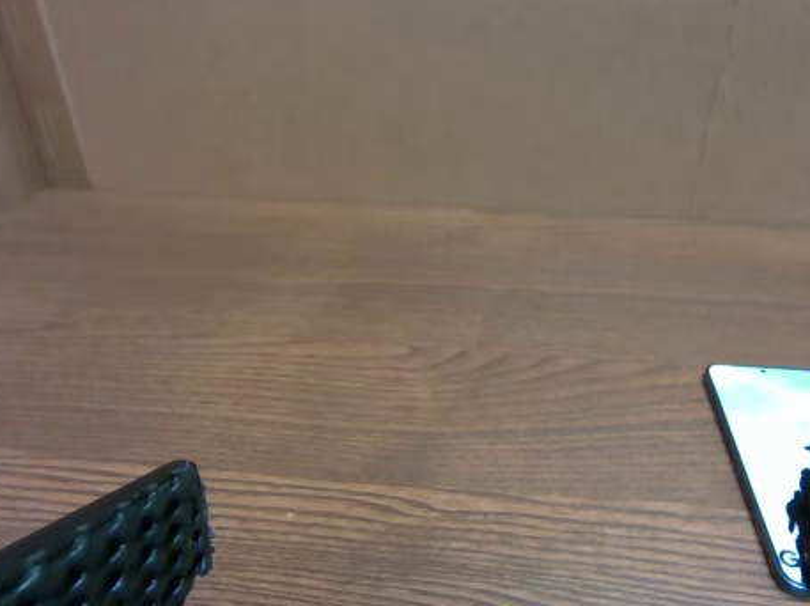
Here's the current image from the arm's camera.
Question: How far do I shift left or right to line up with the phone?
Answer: right: 7 inches

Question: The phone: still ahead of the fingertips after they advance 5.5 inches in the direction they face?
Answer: yes

